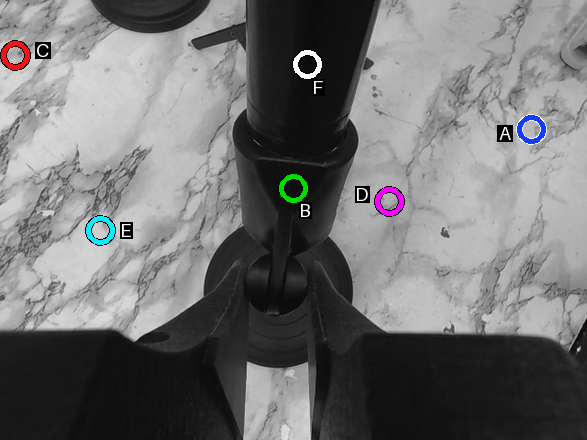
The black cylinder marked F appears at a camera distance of 9.0 cm.
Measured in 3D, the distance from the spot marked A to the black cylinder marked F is 33.6 cm.
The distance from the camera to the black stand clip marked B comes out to 11.6 cm.
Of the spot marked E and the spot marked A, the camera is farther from the spot marked A.
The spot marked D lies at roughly 30.8 cm from the camera.
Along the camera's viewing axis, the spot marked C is 29.9 cm out.
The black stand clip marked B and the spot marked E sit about 22.2 cm from each other.
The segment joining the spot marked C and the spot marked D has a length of 33.9 cm.
